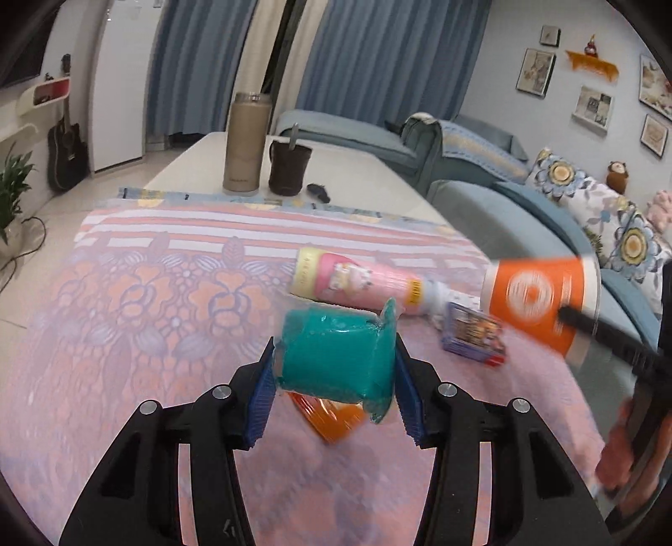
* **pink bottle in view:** true
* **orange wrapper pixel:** x=332, y=420
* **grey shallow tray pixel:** no grey shallow tray visible
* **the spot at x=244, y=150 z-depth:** 38.5 cm
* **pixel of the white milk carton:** no white milk carton in view
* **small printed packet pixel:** x=473, y=334
